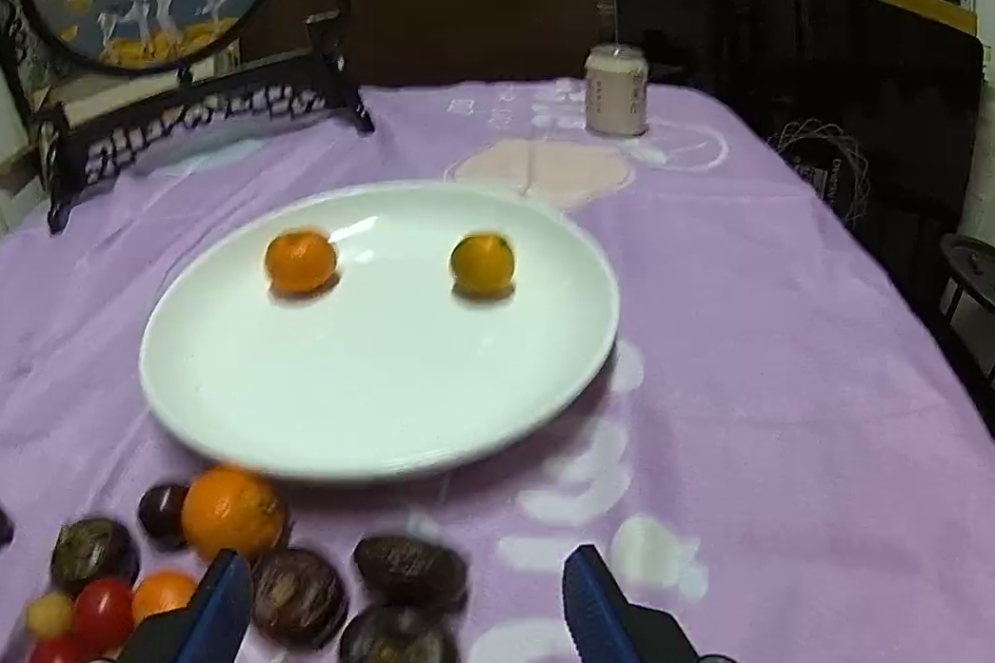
**Question:** Approaching the yellow fruit at pixel (485, 257) to sweep it apart from the orange fruit at pixel (236, 510): come at it from the left or right, in camera terms?
**Answer:** left

**Question:** If the orange fruit at pixel (236, 510) tows the yellow fruit at pixel (485, 257) behind it, which way is the pair heading in the image, left or right?
**Answer:** left

**Question:** If this photo were flipped upside down, would the orange fruit at pixel (236, 510) appear below the yellow fruit at pixel (485, 257)?
**Answer:** no

**Question:** Reading the image line by line, starting at the top like a page of text, which of the yellow fruit at pixel (485, 257) or the orange fruit at pixel (236, 510) comes earlier?
**Answer:** the yellow fruit

**Question:** First claim: the yellow fruit at pixel (485, 257) is not nearer the camera than the orange fruit at pixel (236, 510). Second claim: the orange fruit at pixel (236, 510) is not nearer the camera than the yellow fruit at pixel (485, 257). Which is mistaken, the first claim or the second claim?
**Answer:** the second claim

